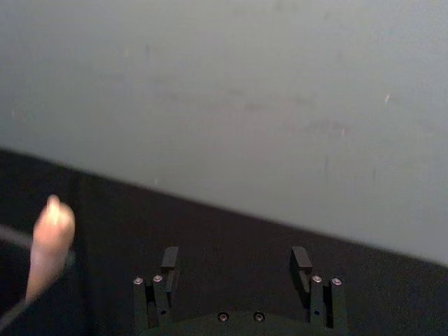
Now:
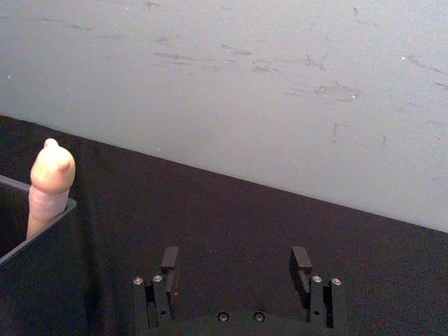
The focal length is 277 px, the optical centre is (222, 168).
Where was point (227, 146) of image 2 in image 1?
[223, 179]
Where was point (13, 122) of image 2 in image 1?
[12, 156]
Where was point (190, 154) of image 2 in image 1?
[187, 186]
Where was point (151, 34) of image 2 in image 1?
[149, 74]
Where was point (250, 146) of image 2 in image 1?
[245, 179]
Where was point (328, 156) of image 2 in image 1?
[321, 188]
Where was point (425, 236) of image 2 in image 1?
[419, 267]
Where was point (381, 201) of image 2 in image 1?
[375, 232]
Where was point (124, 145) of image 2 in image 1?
[121, 177]
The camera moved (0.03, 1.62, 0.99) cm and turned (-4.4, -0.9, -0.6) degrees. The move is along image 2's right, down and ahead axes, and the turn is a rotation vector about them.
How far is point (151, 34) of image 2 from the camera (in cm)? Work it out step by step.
In image 1: (149, 74)
Lens distortion: small
Corrected for the turn = (149, 74) rotated by (4.4, 0.9, 0.6) degrees = (153, 49)
Disparity in y = 49 - 34 = 15 px
Pixels from centre = 49 - 168 = -119 px
Depth = (focal length * move down - pixels from centre * move ahead) / disparity = (277 * 1.62 - (-119) * 0.99) / 15 = (448.74 - (-117.81)) / 15 = 566.55 / 15 = 37.8 cm
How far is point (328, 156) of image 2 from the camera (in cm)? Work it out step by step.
In image 1: (321, 188)
Lens distortion: small
Corrected for the turn = (321, 188) rotated by (4.4, 0.9, 0.6) degrees = (326, 168)
Disparity in y = 168 - 156 = 12 px
Pixels from centre = 168 - 168 = 0 px
Depth = (focal length * move down - pixels from centre * move ahead) / disparity = (277 * 1.62 - 0 * 0.99) / 12 = (448.74 - 0) / 12 = 448.74 / 12 = 37.4 cm
